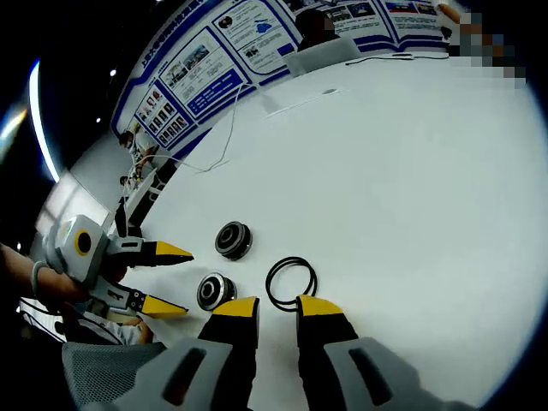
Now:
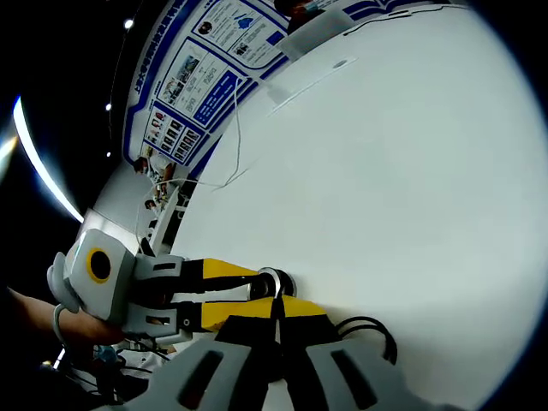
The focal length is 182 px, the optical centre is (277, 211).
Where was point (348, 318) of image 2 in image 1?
[287, 256]
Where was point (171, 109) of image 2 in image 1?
[169, 91]
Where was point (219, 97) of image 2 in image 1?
[217, 92]
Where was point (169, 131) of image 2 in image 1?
[161, 113]
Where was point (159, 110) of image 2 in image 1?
[158, 89]
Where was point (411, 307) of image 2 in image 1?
[331, 250]
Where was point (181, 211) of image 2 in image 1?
[155, 194]
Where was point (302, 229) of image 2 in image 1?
[265, 201]
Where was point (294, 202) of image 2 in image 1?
[263, 185]
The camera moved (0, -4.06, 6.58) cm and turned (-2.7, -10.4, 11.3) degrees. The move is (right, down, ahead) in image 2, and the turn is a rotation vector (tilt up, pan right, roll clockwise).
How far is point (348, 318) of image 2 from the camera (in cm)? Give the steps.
In image 1: (287, 256)
Lens distortion: too large to triangulate
Estimated depth ≈ 9.6 cm
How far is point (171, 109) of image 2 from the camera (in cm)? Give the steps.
In image 1: (169, 91)
Lens distortion: too large to triangulate
Estimated depth ≈ 210.2 cm
